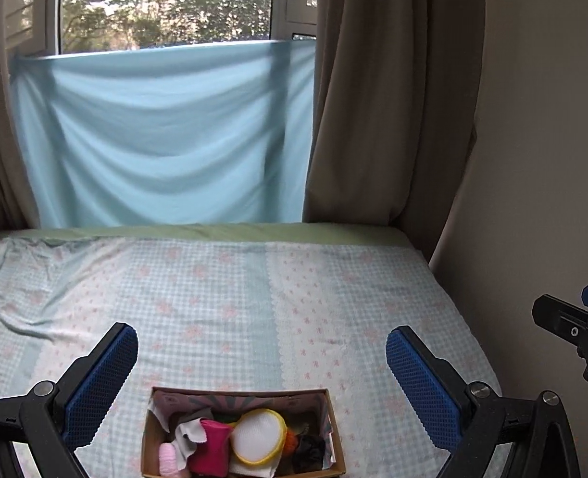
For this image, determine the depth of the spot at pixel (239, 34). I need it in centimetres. 85.3 cm
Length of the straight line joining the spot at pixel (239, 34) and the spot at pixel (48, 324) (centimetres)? 110.3 cm
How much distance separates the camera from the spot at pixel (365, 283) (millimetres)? 843 mm
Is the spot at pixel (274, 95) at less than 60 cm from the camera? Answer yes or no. No
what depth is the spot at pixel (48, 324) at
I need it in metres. 0.561 m
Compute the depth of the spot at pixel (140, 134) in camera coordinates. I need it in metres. 0.964 m
